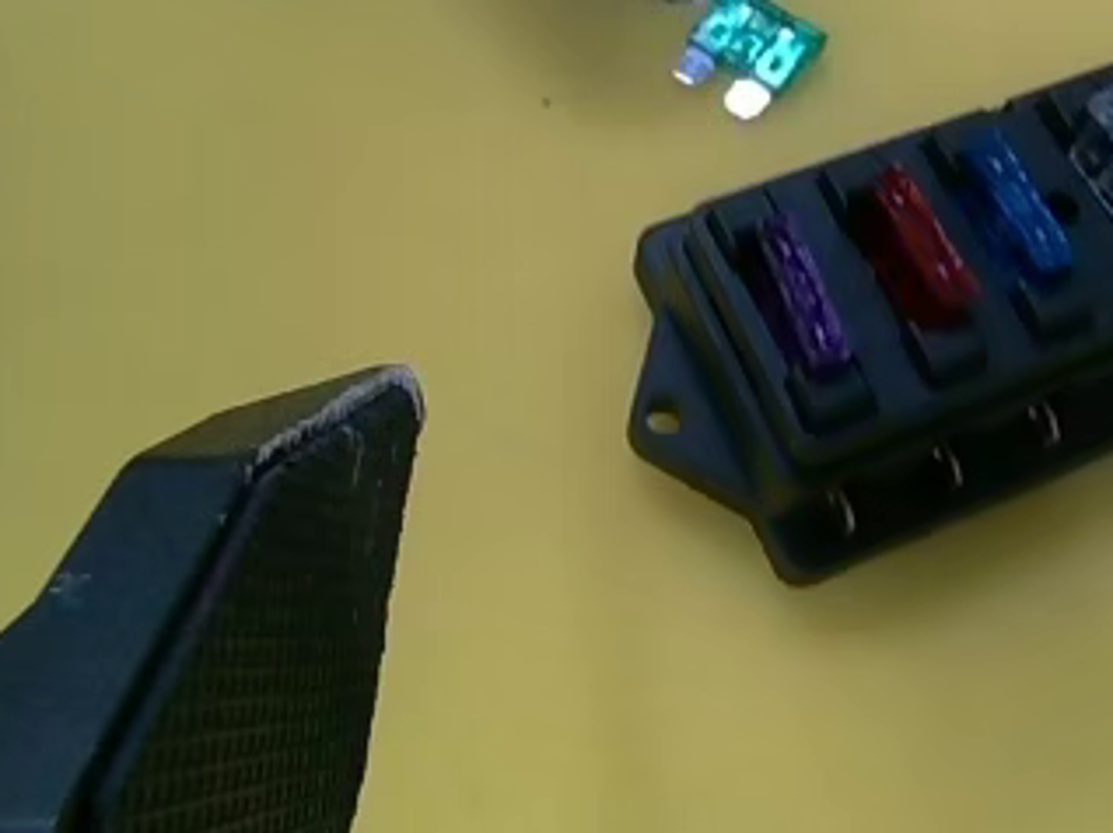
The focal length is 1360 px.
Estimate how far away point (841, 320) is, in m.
0.156
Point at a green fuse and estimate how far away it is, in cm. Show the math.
Location: (743, 33)
Edges: (697, 23), (792, 82)
Span in the image = √((792 − 697)² + (82 − 23)²) = 112 px
Physical span ≈ 1.7 cm
Depth = focal length × physical span ÷ span in the image = 1360 × 1.7 ÷ 112 = 20.6 cm
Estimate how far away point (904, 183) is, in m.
0.164
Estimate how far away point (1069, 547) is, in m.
0.181
